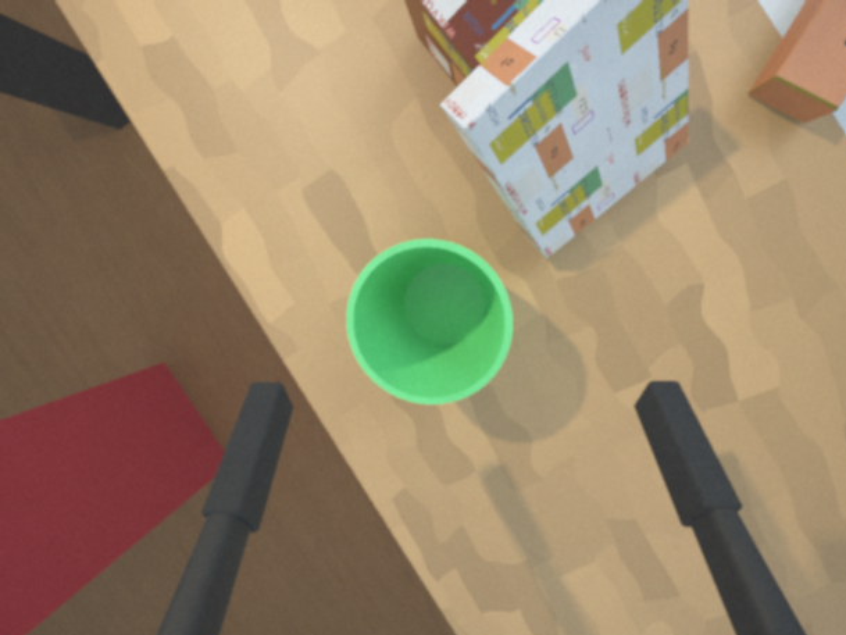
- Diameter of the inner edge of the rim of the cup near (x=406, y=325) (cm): 6.1
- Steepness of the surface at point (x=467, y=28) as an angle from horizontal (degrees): 0
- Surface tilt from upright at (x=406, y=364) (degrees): 8
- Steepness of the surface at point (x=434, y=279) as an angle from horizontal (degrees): 0
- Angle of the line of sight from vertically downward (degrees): 14
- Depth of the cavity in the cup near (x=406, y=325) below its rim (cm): 5.7
